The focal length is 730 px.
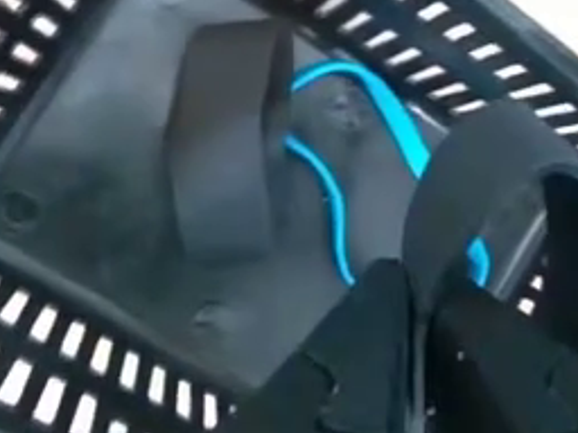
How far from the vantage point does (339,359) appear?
0.240ft

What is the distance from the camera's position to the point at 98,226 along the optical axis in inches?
6.81

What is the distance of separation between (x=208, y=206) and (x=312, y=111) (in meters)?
0.039

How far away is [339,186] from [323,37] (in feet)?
0.121

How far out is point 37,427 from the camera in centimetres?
13.1

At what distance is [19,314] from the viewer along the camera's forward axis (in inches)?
6.13

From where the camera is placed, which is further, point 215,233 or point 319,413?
point 215,233

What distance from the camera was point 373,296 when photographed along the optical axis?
8.9 cm

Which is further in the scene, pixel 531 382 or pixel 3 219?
pixel 3 219

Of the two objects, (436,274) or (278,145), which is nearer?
(436,274)

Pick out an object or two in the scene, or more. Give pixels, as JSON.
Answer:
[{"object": "blue ring", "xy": [339, 183]}]

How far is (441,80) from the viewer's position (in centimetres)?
16.5

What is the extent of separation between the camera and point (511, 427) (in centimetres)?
6.6

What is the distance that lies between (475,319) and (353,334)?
0.049ft

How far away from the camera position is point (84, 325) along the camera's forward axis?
16.8 cm

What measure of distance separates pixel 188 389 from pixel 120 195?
0.156 feet

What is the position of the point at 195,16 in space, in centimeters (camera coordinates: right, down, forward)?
(-2.2, -4.7, 17.0)

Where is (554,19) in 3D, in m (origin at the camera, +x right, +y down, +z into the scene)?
(0.072, -0.054, 0.191)
